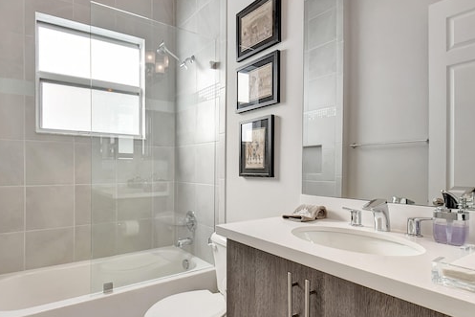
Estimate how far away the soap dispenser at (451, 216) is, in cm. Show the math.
Endpoints: (448, 191), (448, 245)
Actual size ≈ 15.7 cm
Apparent size = 245 − 191 = 54 px
Focal length ≈ 280 px
Distance from the camera = focal length × actual size ÷ apparent size = 280 × 15.7 ÷ 54 = 81.4 cm
